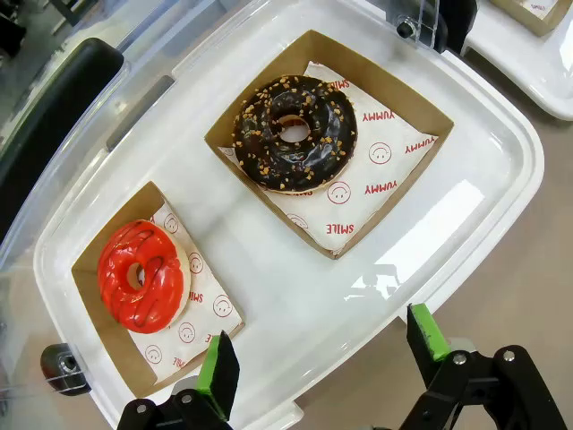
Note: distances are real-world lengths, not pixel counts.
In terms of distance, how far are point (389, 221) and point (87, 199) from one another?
0.30 meters

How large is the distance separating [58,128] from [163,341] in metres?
0.23

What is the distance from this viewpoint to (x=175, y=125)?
0.950 feet

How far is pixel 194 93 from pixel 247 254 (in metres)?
0.16

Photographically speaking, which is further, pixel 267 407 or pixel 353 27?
pixel 353 27

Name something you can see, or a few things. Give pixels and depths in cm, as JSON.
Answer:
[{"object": "red donut", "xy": [141, 274], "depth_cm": 25.2}]

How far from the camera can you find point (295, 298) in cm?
24.3

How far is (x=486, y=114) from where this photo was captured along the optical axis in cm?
21.1

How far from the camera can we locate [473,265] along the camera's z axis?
0.20m

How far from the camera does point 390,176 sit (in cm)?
23.7

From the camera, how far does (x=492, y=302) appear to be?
0.21 meters

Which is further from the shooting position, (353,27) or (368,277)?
(353,27)

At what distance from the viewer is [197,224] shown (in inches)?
10.56

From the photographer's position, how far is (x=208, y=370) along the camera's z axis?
0.333ft

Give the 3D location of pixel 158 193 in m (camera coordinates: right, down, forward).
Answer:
(-0.107, -0.021, 0.261)

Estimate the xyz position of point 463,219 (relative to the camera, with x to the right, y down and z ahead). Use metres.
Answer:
(0.134, 0.000, 0.220)

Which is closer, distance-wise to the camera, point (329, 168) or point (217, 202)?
point (329, 168)

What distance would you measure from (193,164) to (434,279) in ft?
0.71
